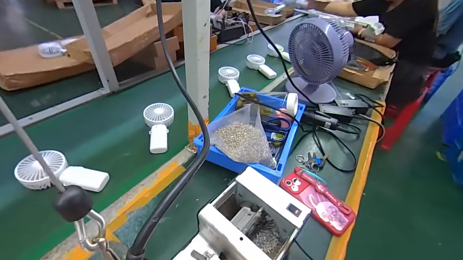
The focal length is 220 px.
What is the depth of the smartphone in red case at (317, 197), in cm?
50.8
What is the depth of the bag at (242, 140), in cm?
50.5
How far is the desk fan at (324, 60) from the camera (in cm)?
78.2
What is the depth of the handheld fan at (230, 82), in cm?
87.8
